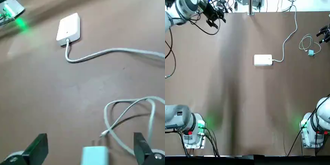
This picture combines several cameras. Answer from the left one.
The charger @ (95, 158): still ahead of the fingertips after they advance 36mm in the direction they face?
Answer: yes
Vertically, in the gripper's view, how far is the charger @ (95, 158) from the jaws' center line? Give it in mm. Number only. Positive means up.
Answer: -78
